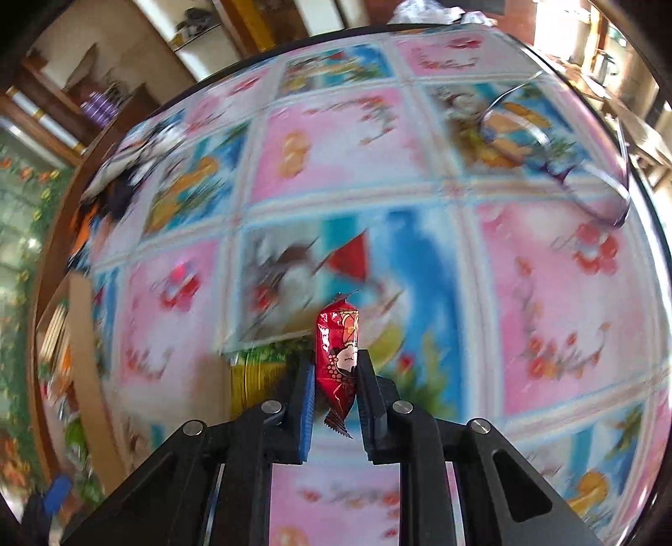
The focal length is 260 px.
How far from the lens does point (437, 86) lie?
16.8cm

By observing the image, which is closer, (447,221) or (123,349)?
(447,221)

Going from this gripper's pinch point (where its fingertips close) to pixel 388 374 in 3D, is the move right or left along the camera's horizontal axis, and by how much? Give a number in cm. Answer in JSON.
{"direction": "right", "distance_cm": 2.7}

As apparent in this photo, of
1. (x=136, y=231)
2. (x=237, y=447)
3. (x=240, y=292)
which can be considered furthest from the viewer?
(x=136, y=231)

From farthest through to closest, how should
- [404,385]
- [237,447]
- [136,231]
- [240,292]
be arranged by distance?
[136,231] > [240,292] > [404,385] > [237,447]

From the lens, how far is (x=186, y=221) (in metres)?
0.19

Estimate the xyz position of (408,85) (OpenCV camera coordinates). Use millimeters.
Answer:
(71, -190, 176)

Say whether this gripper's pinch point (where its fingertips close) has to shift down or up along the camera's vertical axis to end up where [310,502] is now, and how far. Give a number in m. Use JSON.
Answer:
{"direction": "down", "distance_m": 0.085}

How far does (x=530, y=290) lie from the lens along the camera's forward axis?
4.38 inches

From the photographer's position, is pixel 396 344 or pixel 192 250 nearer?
pixel 396 344

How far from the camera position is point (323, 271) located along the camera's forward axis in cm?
14.6

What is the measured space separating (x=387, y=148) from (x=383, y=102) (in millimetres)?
63

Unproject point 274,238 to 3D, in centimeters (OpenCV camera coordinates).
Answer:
(-3.6, -3.3, 16.0)

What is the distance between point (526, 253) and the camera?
0.383 feet

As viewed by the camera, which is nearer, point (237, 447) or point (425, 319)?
point (237, 447)

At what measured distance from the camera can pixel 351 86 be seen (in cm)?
19.3

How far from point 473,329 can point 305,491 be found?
0.13 metres

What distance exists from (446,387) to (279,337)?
0.09m

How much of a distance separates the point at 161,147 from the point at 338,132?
0.742 feet

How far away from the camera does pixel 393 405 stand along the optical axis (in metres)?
0.08

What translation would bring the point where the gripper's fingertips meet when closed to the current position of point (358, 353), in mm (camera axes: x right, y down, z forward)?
(11, -8, -16)

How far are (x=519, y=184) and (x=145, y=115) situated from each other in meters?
1.66

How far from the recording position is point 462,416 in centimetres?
10.6

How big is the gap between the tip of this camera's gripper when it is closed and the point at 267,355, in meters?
0.04

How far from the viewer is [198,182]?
0.20m

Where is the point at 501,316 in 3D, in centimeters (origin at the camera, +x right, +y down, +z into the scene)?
(8.9, 1.4, 11.4)

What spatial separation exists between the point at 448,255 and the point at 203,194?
0.653 feet
